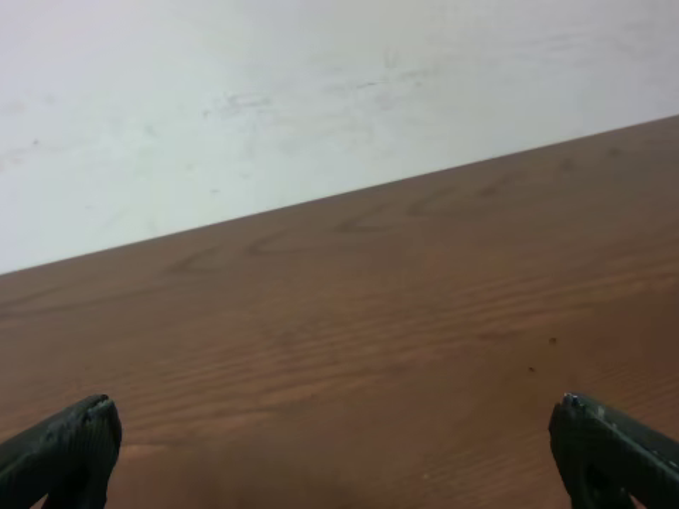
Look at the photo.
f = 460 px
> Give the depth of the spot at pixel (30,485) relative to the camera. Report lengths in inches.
~2.7 in
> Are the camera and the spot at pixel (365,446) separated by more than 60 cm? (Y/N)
N
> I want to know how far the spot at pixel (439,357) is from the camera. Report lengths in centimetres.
~34.7 cm
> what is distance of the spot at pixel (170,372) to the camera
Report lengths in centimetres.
~36.7 cm
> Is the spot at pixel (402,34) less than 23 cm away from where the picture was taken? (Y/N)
N
